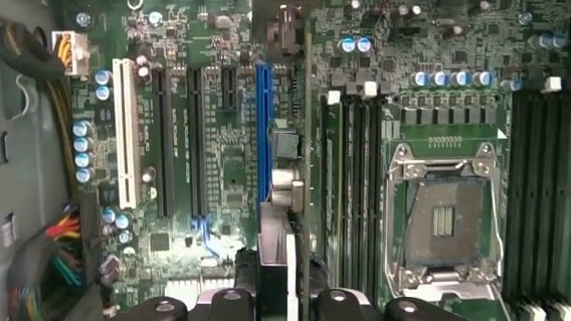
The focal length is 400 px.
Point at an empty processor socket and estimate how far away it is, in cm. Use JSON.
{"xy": [444, 221], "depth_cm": 25.5}
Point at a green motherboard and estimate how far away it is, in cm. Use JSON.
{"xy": [218, 166], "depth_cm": 24.3}
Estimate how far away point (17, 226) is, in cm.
18.9
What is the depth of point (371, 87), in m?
0.226
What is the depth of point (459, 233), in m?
0.256
